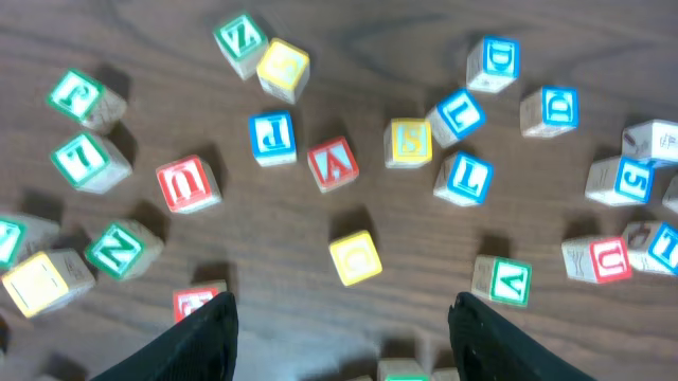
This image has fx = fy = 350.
Not the length, the width: how wide is the yellow block at pixel 352,249? Answer: A grasp on the yellow block at pixel 352,249 requires a jaw opening of about 3.0 cm.
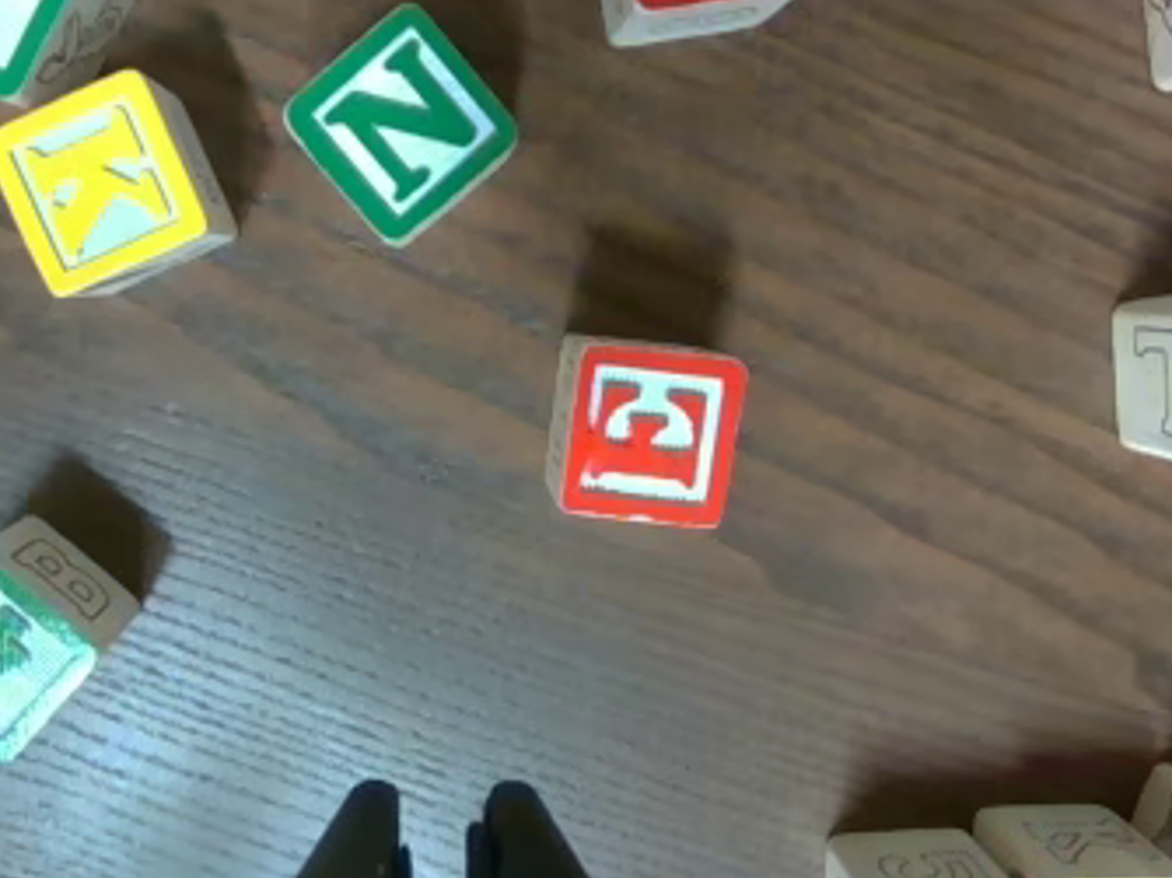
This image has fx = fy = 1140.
Not the length, the width: how wide is the red-framed cube at pixel 648,407? Answer: A grasp on the red-framed cube at pixel 648,407 requires a jaw opening of about 3.1 cm.
